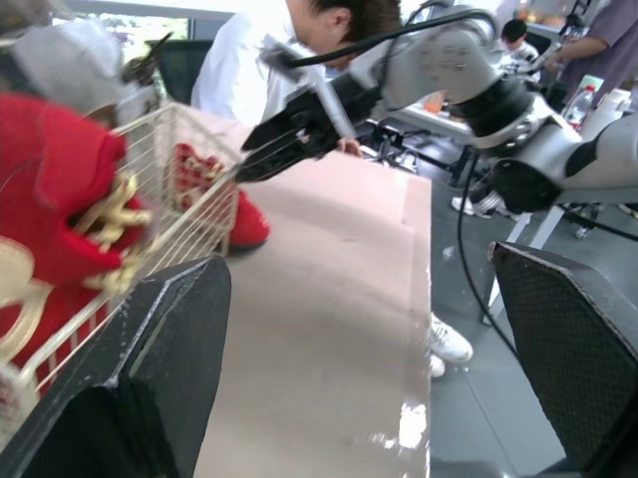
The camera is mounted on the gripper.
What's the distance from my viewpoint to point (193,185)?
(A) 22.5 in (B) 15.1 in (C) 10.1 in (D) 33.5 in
B
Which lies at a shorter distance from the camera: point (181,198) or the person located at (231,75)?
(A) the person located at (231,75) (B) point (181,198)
B
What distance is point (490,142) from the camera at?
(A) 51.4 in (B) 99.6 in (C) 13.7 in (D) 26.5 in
C
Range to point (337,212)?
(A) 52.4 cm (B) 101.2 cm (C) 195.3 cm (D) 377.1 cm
A
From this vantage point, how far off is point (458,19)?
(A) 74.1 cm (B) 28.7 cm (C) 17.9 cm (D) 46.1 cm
B
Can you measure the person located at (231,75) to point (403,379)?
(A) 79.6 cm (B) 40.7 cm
A
